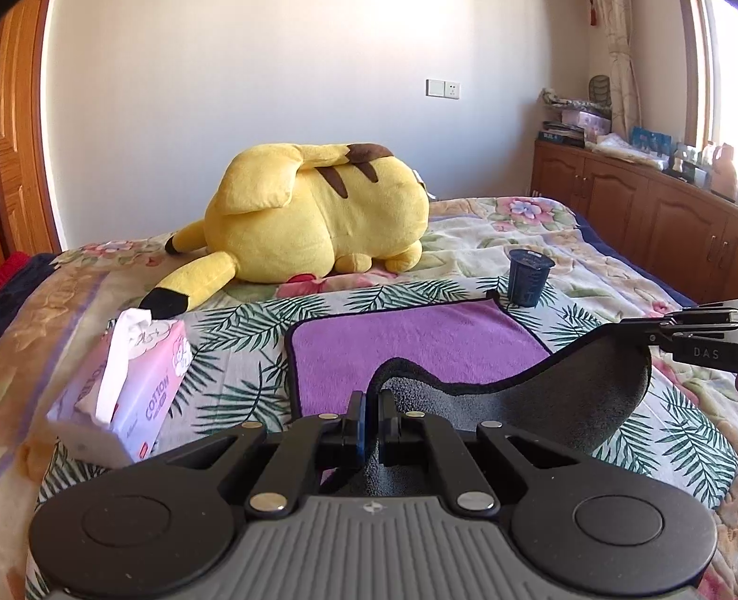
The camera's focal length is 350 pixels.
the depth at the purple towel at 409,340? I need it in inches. 14.5 inches.
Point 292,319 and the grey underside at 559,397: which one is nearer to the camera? The grey underside at 559,397.
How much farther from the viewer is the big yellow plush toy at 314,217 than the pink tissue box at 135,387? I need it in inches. 11.5 inches.
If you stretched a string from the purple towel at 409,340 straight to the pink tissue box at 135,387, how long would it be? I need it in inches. 10.6 inches.
